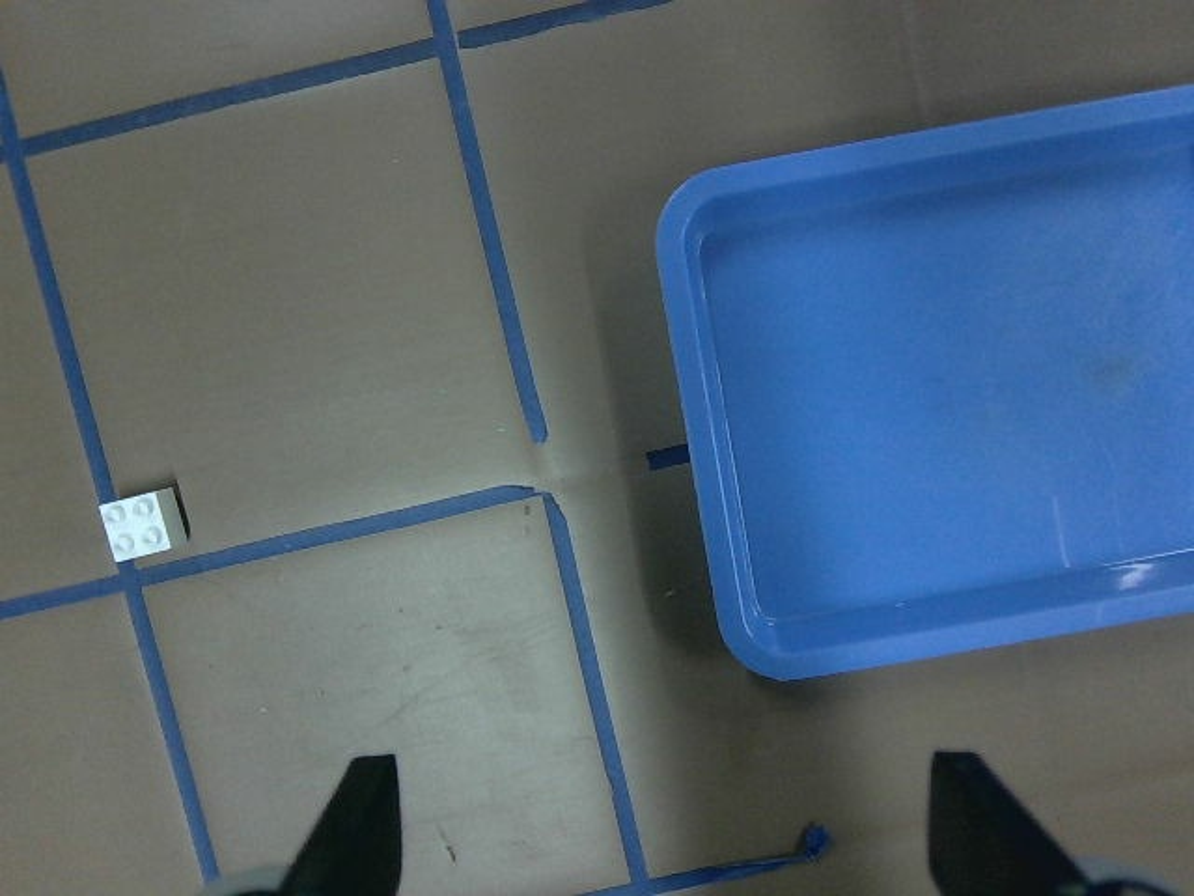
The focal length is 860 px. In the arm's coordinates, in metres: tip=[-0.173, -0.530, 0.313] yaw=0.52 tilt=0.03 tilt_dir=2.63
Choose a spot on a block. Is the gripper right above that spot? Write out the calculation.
Block: pixel (142, 523)
Going straight down, the gripper lands at: (633, 507)
Gap right in the picture ≈ -0.274 m
Gap up in the picture ≈ -0.008 m
Picture right, in the arm's axes = (cos(yaw), sin(yaw)) = (cos(0.52), sin(0.52)) = (0.868, 0.497)
Picture up, in the arm's axes = (-sin(yaw), cos(yaw)) = (-0.497, 0.868)
Move = gap right · picture right + gap up · picture up = -0.274 · (0.868, 0.497) + (-0.008) · (-0.497, 0.868) = (-0.234, -0.143) m
Goal = tip + move = (-0.173, -0.530) + (-0.234, -0.143) = (-0.407, -0.673) m
Length of the move = √((-0.234)² + (-0.143)²) = 0.274 m
Lined up (within 0.02 m)? 0.274 ≥ 0.02, so no
